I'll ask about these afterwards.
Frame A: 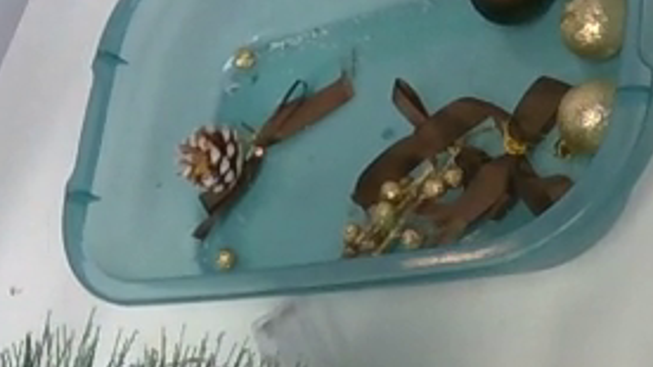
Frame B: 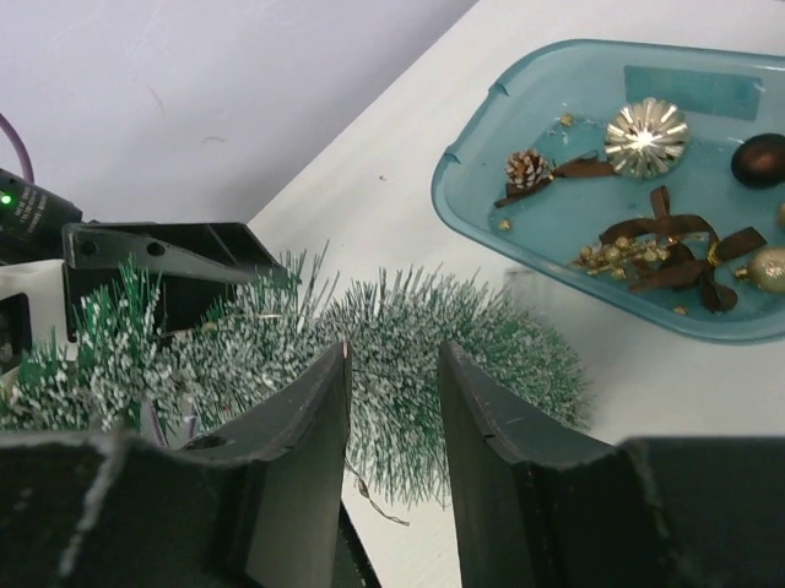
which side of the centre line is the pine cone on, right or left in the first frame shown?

left

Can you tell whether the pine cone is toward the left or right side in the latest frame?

right

